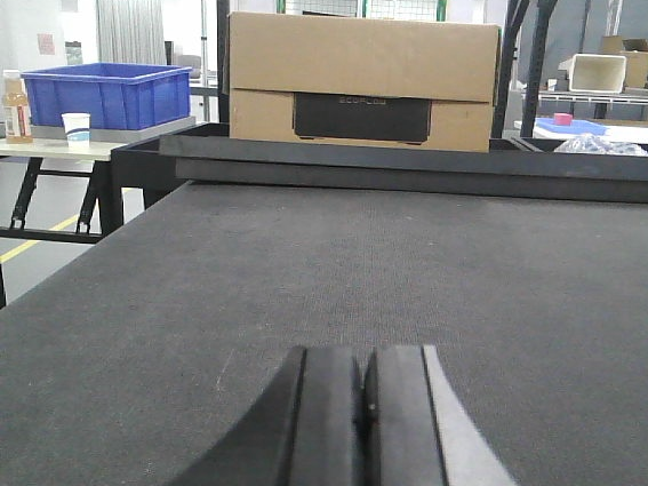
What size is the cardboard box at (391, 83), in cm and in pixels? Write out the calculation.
Physical size ≈ 44.3 cm
Opposite edges: (230, 75), (494, 89)
Apparent size = √((494 − 230)² + (89 − 75)²) = 264 px
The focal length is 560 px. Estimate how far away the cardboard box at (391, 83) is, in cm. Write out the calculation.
Depth = focal length × physical size / apparent size = 560 × 44.3 / 264 = 94.0 cm
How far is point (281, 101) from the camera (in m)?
0.956
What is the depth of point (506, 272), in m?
0.639
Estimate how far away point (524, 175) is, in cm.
96.1
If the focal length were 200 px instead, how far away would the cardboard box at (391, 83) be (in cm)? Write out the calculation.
Depth = focal length × physical size / apparent size = 200 × 44.3 / 264 = 33.6 cm
